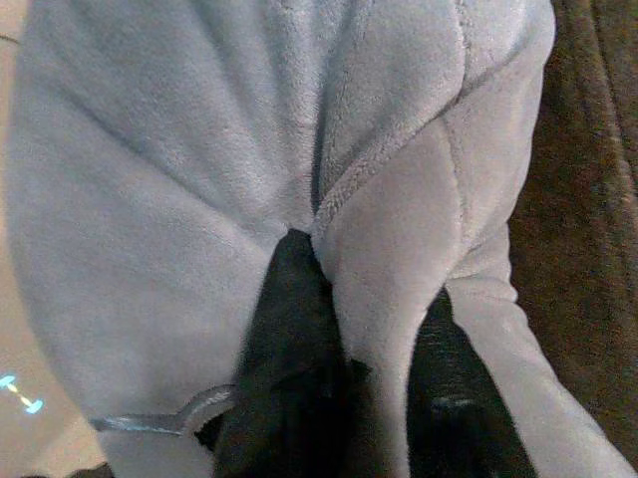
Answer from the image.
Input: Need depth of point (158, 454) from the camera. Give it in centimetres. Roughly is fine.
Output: 8
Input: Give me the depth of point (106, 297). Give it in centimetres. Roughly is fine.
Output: 9
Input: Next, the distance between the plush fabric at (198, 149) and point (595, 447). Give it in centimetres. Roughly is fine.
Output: 10
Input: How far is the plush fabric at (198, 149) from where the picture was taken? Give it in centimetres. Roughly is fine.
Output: 8
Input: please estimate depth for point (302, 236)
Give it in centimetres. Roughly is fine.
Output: 9
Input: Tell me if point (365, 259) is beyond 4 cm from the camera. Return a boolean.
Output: True
